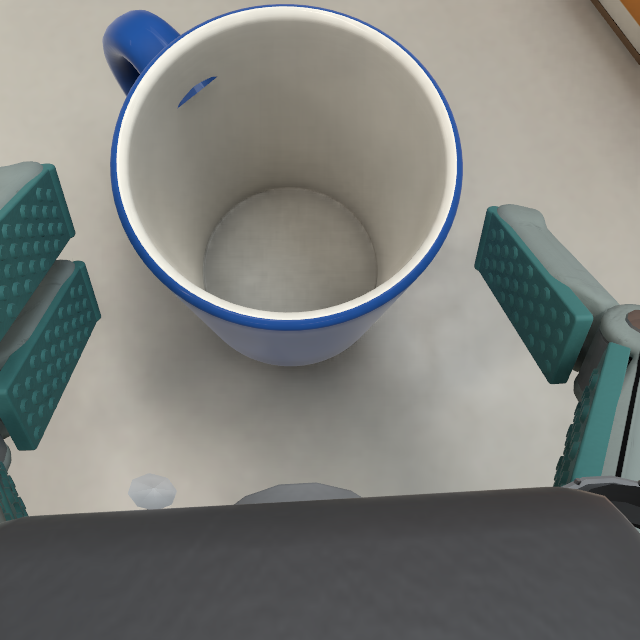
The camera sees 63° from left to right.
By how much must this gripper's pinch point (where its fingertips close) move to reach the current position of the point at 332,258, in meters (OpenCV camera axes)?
(0.014, -0.008, 0.074)

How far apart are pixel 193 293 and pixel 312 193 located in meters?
0.113

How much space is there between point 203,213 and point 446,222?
0.101 meters

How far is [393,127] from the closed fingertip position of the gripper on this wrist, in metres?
0.049

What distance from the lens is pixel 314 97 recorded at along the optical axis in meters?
0.153

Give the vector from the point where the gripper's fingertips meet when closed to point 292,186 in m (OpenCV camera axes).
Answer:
(-0.002, -0.037, 0.078)

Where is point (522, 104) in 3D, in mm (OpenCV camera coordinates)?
(90, -96, 231)

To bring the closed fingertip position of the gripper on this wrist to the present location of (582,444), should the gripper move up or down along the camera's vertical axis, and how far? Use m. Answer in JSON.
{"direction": "down", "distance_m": 0.034}

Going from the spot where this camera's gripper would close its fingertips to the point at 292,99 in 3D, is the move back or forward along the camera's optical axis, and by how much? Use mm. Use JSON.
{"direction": "forward", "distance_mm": 23}

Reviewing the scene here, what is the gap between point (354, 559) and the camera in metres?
0.021

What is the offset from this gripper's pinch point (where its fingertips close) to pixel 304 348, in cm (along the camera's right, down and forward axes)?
(0.4, 2.4, 1.2)

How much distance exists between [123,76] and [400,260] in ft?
0.334

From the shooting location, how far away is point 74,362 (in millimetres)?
129

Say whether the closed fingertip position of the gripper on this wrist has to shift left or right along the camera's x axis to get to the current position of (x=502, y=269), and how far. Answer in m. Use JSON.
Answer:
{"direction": "right", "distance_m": 0.053}

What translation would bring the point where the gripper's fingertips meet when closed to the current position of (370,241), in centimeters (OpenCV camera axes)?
(2.9, -1.5, 7.6)

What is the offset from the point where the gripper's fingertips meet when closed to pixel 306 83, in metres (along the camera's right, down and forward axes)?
(0.005, -0.051, 0.016)

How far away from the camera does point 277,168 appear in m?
0.194

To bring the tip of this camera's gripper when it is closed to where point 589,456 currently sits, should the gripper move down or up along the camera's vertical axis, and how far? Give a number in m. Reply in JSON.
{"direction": "down", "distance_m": 0.035}

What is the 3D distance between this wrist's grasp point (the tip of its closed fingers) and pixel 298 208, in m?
0.082

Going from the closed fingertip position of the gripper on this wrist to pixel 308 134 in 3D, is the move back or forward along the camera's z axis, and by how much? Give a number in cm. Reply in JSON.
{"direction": "forward", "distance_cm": 4.1}
